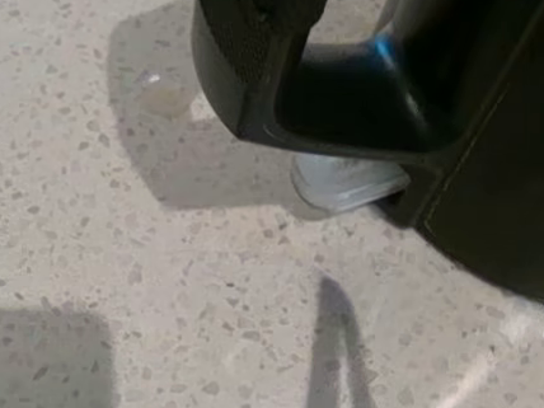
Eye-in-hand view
Question: Determine the distance from the surface at <525, 298> to the surface at <287, 296>.
(a) 0.8in
(b) 2.7in
(c) 1.4in
Answer: b

Question: Determine the distance from the surface at <379, 148> to the surface at <515, 201>.
(a) 0.8in
(b) 1.6in
Answer: b

Question: Determine the distance from the surface at <468, 61> to the surface at <448, 365>.
(a) 3.3in
(b) 1.6in
Answer: a

